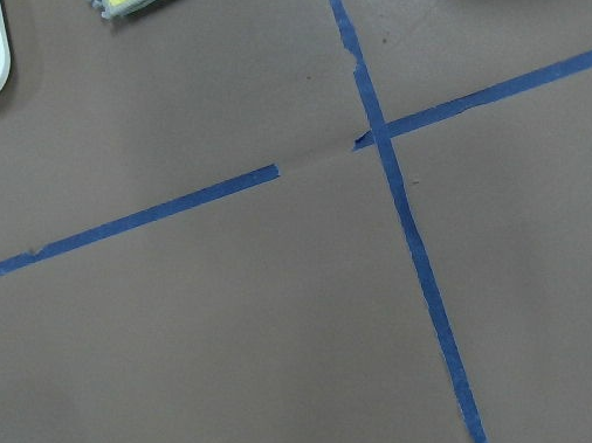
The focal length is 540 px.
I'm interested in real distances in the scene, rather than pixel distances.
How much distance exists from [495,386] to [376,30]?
237 millimetres

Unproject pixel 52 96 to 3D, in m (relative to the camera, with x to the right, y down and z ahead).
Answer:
(-0.181, -0.093, 0.409)

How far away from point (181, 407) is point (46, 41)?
28.7 cm

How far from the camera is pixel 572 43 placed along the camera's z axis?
0.32 m

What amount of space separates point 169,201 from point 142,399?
13.9cm

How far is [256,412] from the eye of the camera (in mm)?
360

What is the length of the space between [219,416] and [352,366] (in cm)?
9.8

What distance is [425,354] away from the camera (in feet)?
1.10

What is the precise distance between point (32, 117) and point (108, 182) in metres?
0.08

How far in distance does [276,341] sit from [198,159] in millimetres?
136

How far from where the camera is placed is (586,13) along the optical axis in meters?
0.32

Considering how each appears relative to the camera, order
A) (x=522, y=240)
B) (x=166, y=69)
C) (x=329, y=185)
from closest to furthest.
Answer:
(x=522, y=240)
(x=329, y=185)
(x=166, y=69)

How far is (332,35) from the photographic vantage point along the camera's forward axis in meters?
0.36

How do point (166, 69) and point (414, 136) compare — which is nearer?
point (414, 136)

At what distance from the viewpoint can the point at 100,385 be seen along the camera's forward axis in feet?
1.27

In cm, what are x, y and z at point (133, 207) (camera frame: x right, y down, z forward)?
(-11.5, -1.0, 38.8)

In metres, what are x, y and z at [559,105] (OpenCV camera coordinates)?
(0.161, -0.071, 0.323)

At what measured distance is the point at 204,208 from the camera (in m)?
0.38

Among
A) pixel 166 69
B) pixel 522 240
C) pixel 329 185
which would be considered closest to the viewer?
pixel 522 240

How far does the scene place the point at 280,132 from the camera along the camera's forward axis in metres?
0.36

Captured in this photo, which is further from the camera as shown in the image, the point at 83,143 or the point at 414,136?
the point at 83,143

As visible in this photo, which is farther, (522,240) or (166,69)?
(166,69)

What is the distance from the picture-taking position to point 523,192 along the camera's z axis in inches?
12.83
